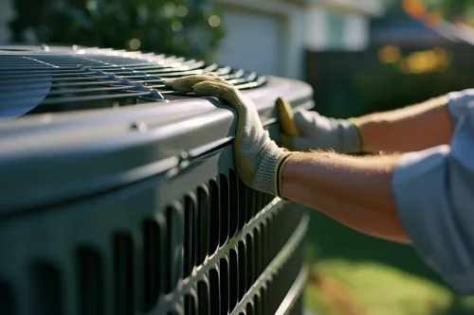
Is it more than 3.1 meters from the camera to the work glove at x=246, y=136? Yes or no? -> no
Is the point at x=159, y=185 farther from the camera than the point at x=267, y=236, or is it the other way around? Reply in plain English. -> The point at x=267, y=236 is farther.
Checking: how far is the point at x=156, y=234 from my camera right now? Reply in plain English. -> Roughly 1.17 meters.
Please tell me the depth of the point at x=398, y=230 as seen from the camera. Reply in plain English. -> Depth: 1.37 meters.
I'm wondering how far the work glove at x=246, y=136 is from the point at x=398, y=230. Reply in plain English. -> Best guess: 0.24 meters.
